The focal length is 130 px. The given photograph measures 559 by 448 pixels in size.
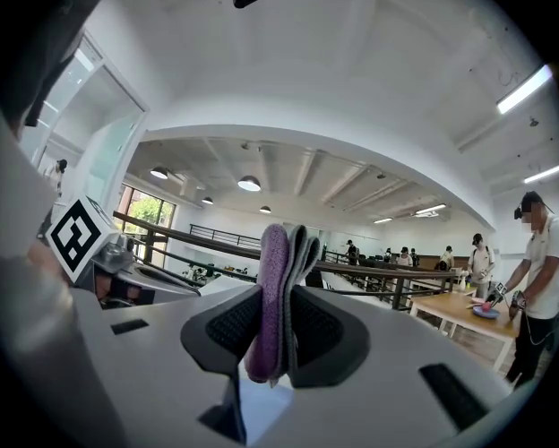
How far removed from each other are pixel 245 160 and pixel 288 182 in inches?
83.59

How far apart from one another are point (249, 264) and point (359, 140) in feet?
22.044

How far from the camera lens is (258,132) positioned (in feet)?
4.173

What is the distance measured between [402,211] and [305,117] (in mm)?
5811

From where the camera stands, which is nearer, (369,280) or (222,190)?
(369,280)

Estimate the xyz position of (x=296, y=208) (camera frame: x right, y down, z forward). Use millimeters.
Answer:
(908, -814, 6962)

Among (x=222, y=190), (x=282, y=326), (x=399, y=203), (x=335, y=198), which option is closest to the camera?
(x=282, y=326)

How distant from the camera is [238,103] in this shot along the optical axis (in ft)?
4.111

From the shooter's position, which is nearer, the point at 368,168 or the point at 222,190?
the point at 368,168

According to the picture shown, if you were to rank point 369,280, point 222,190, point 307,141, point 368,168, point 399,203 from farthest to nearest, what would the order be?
point 222,190 → point 399,203 → point 369,280 → point 368,168 → point 307,141

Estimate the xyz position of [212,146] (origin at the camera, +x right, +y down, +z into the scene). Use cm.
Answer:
(-214.3, -248.0, 373.2)

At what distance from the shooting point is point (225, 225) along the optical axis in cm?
671.5

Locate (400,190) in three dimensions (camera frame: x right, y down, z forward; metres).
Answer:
(4.203, -1.144, 3.688)

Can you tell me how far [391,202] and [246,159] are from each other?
19.424 feet

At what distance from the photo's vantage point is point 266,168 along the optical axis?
4.855 m

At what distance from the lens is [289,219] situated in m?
6.890

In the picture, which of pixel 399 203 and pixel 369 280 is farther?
pixel 399 203

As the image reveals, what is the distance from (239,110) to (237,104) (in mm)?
139

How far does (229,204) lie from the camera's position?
686.0 centimetres

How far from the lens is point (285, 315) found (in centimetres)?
9.6

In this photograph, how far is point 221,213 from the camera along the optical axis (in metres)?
6.781

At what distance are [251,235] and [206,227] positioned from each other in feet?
8.067

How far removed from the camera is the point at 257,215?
22.511ft
